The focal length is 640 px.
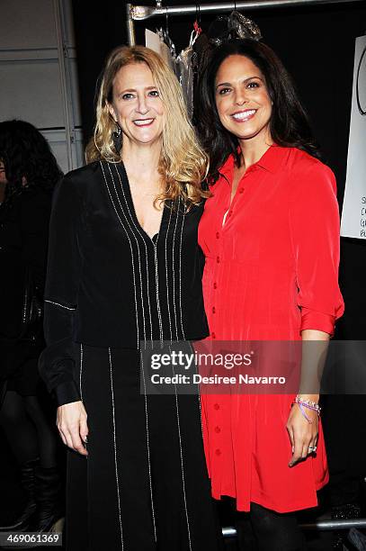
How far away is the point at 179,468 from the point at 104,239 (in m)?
0.66

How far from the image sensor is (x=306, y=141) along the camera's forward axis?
1860 mm

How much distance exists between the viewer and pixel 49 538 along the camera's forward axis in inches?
99.4

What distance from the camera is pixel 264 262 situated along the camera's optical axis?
176 centimetres

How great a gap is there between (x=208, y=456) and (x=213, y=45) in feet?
4.40

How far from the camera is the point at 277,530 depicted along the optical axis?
177cm

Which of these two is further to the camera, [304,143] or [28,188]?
[28,188]

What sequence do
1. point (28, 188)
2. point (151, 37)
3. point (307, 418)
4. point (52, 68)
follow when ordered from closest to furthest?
point (307, 418) → point (151, 37) → point (28, 188) → point (52, 68)

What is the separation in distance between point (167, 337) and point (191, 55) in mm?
1054

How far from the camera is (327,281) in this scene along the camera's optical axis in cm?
168

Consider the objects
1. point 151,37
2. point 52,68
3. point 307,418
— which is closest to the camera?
point 307,418

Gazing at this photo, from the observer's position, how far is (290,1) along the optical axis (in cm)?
216

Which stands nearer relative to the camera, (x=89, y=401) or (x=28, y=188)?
(x=89, y=401)

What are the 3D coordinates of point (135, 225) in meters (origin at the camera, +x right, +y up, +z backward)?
(-0.13, 0.14, -1.78)

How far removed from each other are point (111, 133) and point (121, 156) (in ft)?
0.26

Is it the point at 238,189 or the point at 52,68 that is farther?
the point at 52,68

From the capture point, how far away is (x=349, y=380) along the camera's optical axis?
2785mm

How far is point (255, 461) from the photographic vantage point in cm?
179

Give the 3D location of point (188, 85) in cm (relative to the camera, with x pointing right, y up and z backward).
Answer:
(2, 65, -219)

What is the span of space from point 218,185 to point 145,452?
819mm

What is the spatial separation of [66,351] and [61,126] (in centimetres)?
266

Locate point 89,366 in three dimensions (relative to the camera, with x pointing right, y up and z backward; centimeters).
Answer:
(-25, -25, -173)

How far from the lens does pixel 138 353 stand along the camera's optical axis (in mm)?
1724
